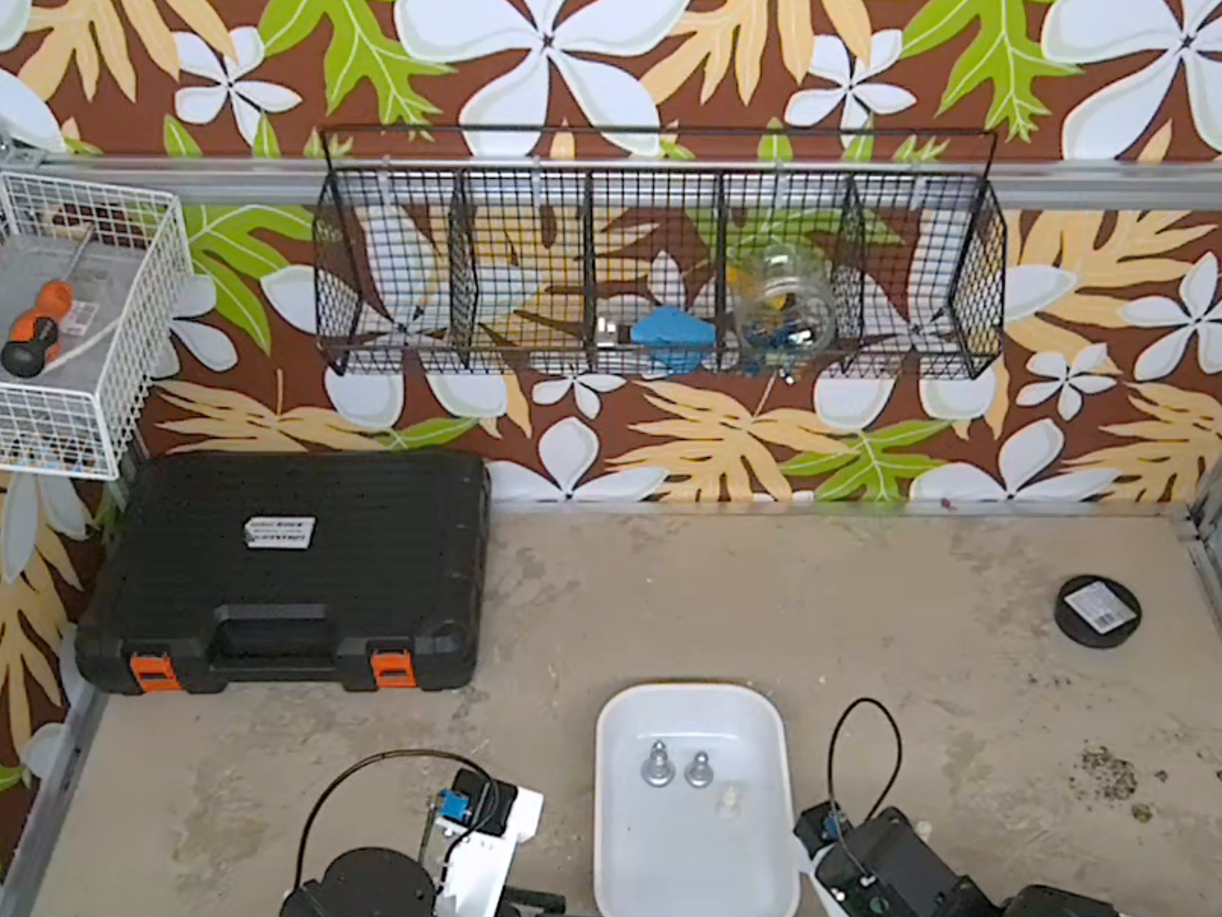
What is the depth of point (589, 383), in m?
1.15
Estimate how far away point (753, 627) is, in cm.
112.8
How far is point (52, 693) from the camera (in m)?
1.08
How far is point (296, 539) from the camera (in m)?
1.11
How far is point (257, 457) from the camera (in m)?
1.20
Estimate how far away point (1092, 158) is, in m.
0.95
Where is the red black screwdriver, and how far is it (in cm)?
(32, 336), 81.0 cm
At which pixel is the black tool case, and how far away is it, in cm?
(207, 570), 110.7 cm
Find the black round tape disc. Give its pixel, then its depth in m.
(1095, 609), 1.126 m
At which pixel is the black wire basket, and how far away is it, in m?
(597, 248), 0.987 m
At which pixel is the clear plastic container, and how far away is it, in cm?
(785, 305), 99.9 cm
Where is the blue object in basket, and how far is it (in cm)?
(679, 339), 95.7 cm
